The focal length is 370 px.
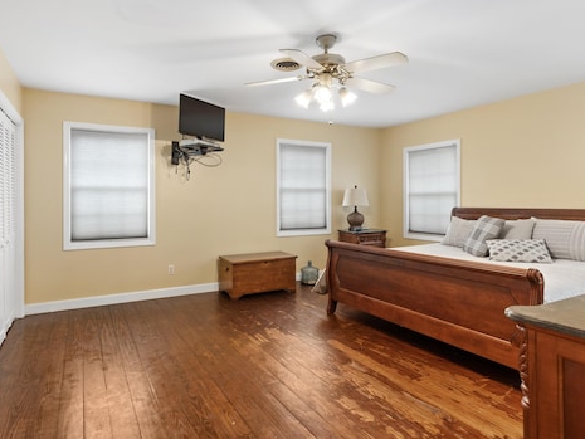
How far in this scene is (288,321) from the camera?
3.91 metres

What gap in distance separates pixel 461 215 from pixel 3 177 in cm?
519

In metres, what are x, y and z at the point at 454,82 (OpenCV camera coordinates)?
(1.68, -1.44, 3.96)

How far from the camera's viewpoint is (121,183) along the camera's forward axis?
14.5 ft

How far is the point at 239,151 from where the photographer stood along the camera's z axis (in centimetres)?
516

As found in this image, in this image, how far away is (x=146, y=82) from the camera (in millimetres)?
3728

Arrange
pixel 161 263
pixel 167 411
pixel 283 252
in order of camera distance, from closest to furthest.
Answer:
1. pixel 167 411
2. pixel 161 263
3. pixel 283 252

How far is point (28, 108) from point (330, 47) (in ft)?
10.9

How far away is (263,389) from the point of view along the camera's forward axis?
99.2 inches

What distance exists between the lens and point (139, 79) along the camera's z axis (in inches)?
144

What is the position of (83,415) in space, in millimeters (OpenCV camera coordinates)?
(-1229, 1149, 2156)

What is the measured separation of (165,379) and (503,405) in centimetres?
218

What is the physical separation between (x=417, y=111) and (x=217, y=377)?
14.1 ft

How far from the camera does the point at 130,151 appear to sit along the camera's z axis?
446 centimetres

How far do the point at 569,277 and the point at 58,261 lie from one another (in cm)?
483

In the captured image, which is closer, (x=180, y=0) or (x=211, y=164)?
(x=180, y=0)

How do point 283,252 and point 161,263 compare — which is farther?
point 283,252

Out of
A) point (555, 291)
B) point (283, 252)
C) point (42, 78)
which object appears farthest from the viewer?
point (283, 252)

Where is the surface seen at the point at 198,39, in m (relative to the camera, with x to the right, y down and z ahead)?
(-0.73, -1.38, 2.78)

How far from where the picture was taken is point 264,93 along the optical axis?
13.8 ft

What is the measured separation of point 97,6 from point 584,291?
12.7 feet

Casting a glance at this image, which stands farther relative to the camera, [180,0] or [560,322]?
[180,0]

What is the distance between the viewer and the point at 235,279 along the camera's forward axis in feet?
15.2
